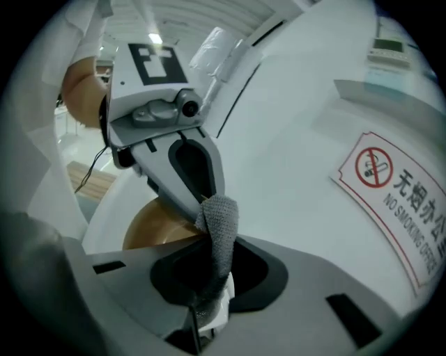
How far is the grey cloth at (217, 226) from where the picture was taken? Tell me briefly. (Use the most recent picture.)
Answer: Maybe 8.9 cm.
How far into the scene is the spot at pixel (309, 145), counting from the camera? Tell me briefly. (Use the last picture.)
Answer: Depth: 18.3 cm.
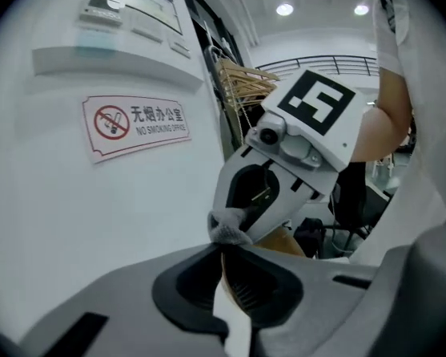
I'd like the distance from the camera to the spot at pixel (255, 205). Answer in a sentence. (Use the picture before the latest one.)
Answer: I'd estimate 27.2 cm.
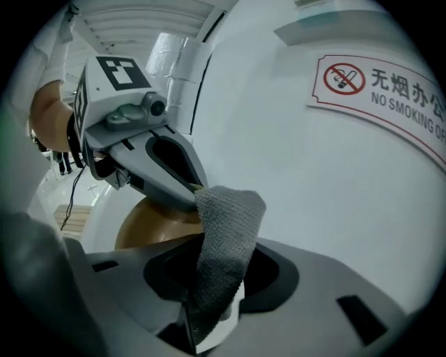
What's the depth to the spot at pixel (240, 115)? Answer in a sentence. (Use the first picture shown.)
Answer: It's 50.9 cm away.
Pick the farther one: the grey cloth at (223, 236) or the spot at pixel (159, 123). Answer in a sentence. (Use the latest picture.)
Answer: The spot at pixel (159, 123) is the farther one.
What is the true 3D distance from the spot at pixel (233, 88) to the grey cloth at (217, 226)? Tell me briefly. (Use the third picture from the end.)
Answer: ~77.8 cm
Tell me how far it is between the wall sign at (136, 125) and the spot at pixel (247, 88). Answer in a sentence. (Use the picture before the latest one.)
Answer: That's roughly 62.3 cm.
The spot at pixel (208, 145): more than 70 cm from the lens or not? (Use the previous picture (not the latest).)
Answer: no
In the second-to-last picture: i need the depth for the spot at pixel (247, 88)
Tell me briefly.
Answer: Estimated at 57.3 cm.
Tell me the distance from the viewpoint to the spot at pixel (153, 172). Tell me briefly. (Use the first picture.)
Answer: Roughly 7.6 cm.
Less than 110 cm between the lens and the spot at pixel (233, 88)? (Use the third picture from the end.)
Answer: yes
